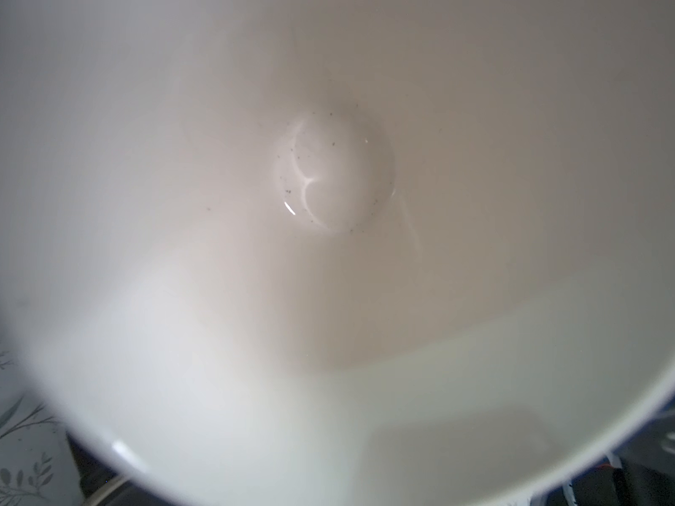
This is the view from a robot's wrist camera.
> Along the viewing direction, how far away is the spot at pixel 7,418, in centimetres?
21 centimetres, roughly.
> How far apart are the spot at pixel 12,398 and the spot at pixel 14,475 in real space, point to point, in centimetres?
They're about 5 centimetres apart.
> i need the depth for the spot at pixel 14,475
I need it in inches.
About 8 inches.
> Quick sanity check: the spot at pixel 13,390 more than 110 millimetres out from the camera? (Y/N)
Y
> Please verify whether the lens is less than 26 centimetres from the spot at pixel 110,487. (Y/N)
Y
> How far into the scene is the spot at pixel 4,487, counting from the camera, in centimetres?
19 centimetres, roughly.
